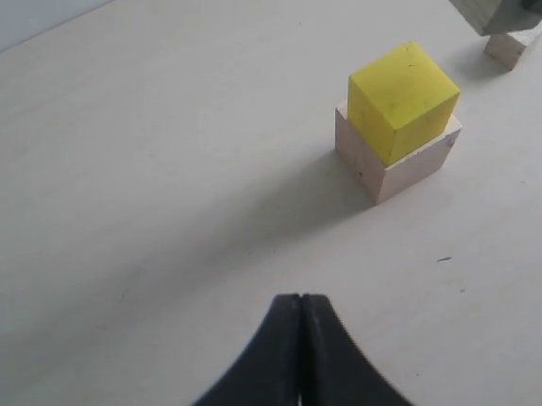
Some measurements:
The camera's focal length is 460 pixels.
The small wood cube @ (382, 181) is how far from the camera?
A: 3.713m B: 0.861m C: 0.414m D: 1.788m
C: 0.414m
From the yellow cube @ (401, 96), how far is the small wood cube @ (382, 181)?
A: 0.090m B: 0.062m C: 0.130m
A: 0.090m
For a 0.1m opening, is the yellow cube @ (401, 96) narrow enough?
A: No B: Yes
B: Yes
